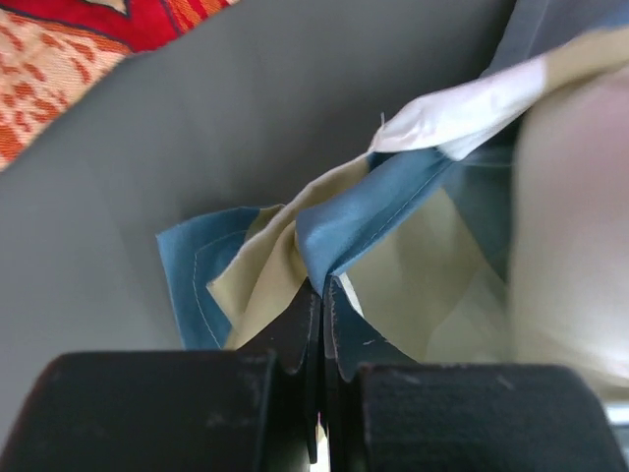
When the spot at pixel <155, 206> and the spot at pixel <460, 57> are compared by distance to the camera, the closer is the spot at pixel <155, 206>.
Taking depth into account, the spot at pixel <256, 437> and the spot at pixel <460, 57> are 31 centimetres apart.
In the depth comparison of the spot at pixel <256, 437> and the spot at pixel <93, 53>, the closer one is the spot at pixel <256, 437>.
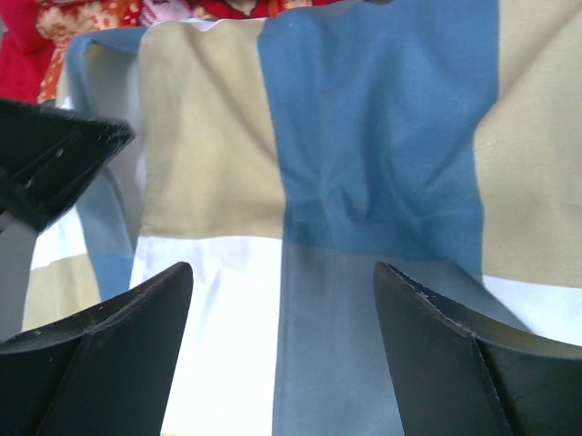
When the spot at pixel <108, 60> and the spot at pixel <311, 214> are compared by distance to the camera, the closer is the spot at pixel <311, 214>.
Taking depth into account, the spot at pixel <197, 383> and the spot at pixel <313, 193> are 15 centimetres apart.
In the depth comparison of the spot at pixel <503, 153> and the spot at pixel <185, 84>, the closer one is the spot at pixel <503, 153>.
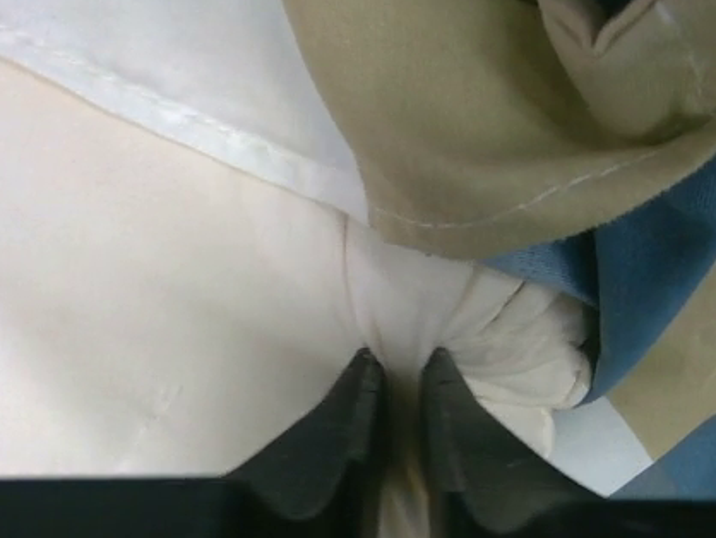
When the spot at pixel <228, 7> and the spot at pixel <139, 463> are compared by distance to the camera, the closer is the spot at pixel <228, 7>.
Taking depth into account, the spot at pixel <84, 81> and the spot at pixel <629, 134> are 13 centimetres apart.
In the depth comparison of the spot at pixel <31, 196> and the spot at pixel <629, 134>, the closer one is the spot at pixel <629, 134>.
